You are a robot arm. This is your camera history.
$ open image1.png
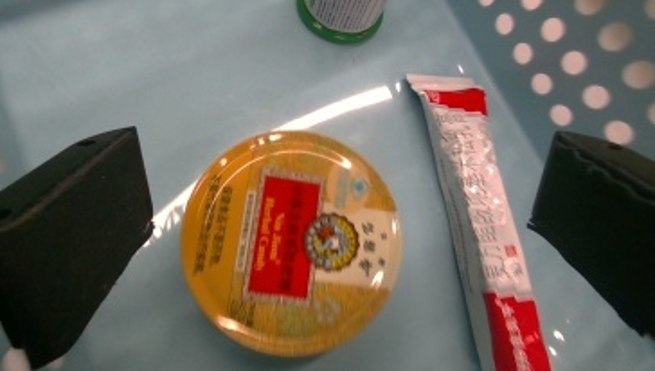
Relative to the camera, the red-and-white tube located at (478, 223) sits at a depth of 5.6 in.
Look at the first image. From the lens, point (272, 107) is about 6.2 in away.
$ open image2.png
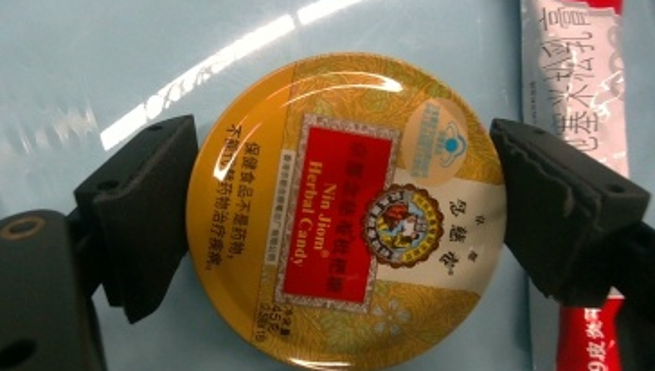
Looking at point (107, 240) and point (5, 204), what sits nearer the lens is point (107, 240).
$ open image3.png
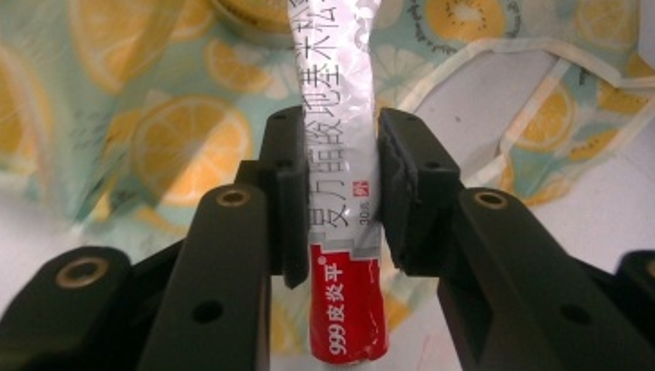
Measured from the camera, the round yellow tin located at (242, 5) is 6.5 in away.
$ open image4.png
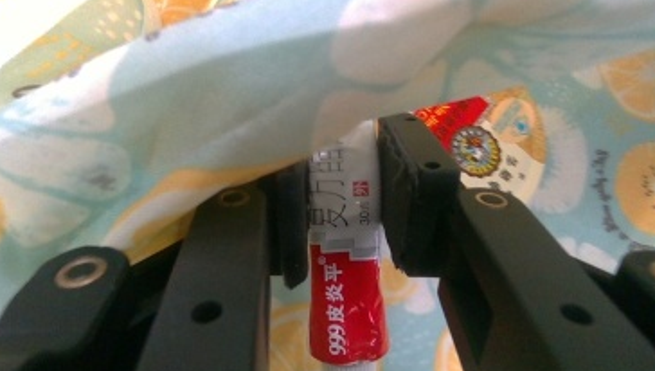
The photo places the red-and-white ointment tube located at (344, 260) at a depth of 3.6 in.
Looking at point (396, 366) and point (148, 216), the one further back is point (396, 366).
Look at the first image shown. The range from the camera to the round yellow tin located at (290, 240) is 4.8 in.
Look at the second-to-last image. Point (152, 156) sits 6.4 in from the camera.
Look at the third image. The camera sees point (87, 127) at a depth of 4.6 in.
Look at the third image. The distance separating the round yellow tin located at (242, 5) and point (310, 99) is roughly 4.0 in.
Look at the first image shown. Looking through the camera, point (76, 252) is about 2.5 in away.
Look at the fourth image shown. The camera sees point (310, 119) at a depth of 2.7 in.
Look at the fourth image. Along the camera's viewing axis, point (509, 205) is 3.0 in out.
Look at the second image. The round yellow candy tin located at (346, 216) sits 3.0 in from the camera.
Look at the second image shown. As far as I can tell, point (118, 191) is 2.4 in from the camera.
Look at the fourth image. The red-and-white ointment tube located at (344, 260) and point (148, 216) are 1.7 in apart.
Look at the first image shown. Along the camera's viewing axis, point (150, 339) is 5.1 in out.
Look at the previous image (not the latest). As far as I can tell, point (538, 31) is 8.8 in from the camera.
